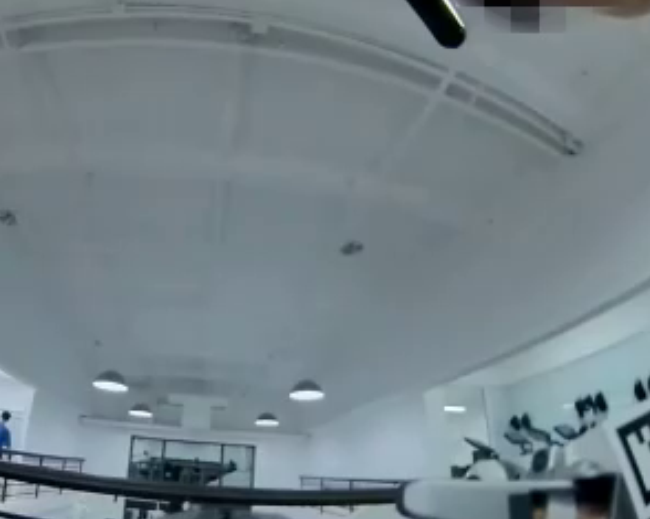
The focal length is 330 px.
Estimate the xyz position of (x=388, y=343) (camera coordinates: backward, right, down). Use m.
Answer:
(-5.199, 1.007, 1.264)

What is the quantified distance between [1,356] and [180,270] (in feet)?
9.66

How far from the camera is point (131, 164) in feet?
9.29

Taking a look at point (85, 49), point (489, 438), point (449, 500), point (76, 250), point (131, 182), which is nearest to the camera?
point (449, 500)

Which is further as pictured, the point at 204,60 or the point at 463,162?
the point at 463,162

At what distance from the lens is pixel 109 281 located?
4.09 metres

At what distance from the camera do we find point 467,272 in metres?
4.05

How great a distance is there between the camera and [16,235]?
3073mm

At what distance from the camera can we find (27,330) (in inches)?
141.55

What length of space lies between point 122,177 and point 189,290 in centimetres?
206.6

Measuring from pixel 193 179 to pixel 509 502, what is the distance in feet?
11.15

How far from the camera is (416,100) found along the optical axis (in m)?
2.77

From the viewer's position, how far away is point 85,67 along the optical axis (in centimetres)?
202.4

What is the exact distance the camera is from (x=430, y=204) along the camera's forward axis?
3720 millimetres

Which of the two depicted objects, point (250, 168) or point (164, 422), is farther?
point (164, 422)

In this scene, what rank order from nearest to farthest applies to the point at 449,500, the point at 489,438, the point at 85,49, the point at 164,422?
the point at 449,500 → the point at 85,49 → the point at 489,438 → the point at 164,422

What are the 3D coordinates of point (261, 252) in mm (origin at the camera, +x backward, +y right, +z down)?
(-4113, -759, -95)

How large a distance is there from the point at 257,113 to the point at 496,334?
10.469 feet

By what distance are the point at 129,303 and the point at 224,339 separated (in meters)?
1.84

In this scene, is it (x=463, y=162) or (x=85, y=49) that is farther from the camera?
(x=463, y=162)

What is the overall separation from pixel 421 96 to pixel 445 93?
0.854 ft

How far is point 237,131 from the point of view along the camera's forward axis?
2821 millimetres

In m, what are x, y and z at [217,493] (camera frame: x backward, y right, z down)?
(-1.098, -0.400, 0.966)
